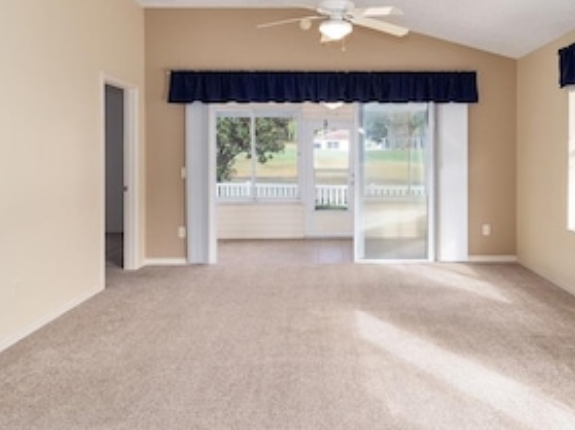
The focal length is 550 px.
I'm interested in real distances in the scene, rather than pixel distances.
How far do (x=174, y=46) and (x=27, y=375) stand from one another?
4259 mm

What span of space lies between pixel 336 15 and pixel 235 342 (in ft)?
7.96

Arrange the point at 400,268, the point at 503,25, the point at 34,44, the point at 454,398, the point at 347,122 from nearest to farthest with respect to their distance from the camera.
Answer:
the point at 454,398
the point at 34,44
the point at 503,25
the point at 400,268
the point at 347,122

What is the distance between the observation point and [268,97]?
6.49m

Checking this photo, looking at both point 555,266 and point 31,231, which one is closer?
point 31,231

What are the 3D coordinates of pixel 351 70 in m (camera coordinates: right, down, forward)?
(0.80, -1.76, 6.42)

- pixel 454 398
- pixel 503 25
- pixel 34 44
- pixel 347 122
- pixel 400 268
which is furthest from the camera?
pixel 347 122

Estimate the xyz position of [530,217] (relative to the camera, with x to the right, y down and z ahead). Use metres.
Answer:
(2.79, 0.01, 6.01)

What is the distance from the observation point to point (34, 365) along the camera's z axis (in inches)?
145

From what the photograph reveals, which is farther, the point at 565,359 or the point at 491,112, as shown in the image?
the point at 491,112

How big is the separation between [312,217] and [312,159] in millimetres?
929

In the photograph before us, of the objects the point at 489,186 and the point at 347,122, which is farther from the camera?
the point at 347,122

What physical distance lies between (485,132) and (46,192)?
4.81 meters

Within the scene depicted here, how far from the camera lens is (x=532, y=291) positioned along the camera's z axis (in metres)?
5.15

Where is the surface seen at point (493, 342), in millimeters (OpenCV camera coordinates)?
(1459, 878, 3799)

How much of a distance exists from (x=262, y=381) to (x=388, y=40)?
14.9 ft

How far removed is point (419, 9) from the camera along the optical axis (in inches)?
206

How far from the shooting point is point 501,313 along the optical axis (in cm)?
446

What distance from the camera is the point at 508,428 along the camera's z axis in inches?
104

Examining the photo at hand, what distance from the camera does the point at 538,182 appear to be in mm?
5730

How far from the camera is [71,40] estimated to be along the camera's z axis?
4725mm

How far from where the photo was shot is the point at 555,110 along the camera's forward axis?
5.22 metres

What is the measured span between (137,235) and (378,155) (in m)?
3.01
